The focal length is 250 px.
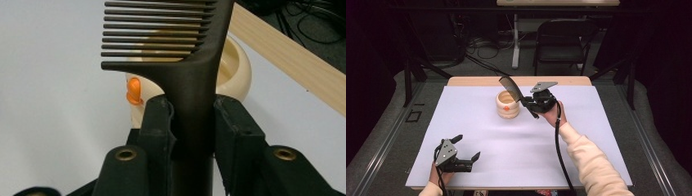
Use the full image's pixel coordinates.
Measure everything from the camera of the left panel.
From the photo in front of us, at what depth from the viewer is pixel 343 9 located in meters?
1.470

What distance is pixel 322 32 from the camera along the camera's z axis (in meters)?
1.492

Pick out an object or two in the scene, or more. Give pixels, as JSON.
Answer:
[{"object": "holder", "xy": [231, 69]}]

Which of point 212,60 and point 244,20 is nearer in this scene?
point 212,60

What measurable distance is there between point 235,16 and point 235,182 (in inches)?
16.41

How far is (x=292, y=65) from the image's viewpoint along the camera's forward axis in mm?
374

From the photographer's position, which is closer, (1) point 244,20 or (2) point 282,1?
(1) point 244,20

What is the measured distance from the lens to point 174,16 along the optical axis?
0.325ft

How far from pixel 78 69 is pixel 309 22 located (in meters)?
1.619

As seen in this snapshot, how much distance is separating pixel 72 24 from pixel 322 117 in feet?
1.176

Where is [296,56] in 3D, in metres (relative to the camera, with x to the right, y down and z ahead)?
(0.189, -0.064, 0.388)

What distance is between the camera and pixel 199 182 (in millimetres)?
97

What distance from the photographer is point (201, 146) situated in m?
0.096

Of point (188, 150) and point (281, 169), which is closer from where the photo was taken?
point (281, 169)

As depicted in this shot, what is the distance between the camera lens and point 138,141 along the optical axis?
75 millimetres

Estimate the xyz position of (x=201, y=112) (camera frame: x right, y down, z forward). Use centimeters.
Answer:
(1.1, 0.5, 9.5)

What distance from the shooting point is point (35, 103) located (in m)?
0.283

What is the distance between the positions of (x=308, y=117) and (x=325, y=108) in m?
0.029
